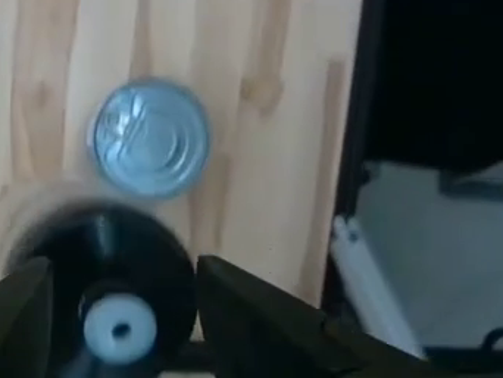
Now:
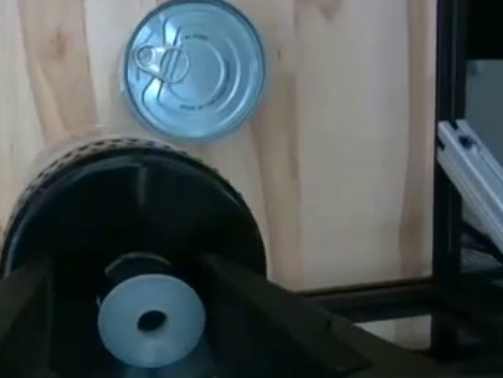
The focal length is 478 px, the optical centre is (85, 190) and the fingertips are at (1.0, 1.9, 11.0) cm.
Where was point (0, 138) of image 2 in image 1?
out of view
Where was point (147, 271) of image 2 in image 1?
[121, 291]
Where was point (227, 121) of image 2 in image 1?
[171, 187]
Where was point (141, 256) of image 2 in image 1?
[113, 283]
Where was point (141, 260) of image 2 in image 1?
[113, 285]
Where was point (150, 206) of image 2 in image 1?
[119, 251]
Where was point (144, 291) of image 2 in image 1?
[118, 306]
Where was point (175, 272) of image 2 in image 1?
[140, 295]
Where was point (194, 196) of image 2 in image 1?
[150, 247]
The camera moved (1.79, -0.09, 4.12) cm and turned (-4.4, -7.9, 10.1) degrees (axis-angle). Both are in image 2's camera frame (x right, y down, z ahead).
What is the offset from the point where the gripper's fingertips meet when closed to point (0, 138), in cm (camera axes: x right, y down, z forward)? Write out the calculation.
In image 1: out of view, so can't triangulate
Depth ≈ 30.8 cm
Right of the camera = (x - centre x) * depth / focal length = (0 - 85) * 30.8 / 478 = -5.5 cm
Down from the camera = (y - centre y) * depth / focal length = (138 - 190) * 30.8 / 478 = -3.4 cm
Offset = (right, down, depth) - fingertips = (-5.5, -3.4, 30.8) - (1.0, 1.9, 11.0) = (-6.5, -5.3, 19.8) cm
If I closed now, would that point be between the fingertips? no
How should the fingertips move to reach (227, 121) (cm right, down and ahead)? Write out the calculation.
In image 1: (171, 187)
Lens distortion: small
Without the rotation = (171, 187) rotated by (4.4, 7.9, -10.1) degrees = (236, 128)
Shift in x = 236 - 227 = 9 px, too small to triangulate
Depth ≈ 28.3 cm
Right of the camera = (x - centre x) * depth / focal length = (227 - 85) * 28.3 / 478 = 8.4 cm
Down from the camera = (y - centre y) * depth / focal length = (121 - 190) * 28.3 / 478 = -4.1 cm
Offset = (right, down, depth) - fingertips = (8.4, -4.1, 28.3) - (1.0, 1.9, 11.0) = (7.4, -6.0, 17.3) cm
If I closed now, would that point be between the fingertips? no
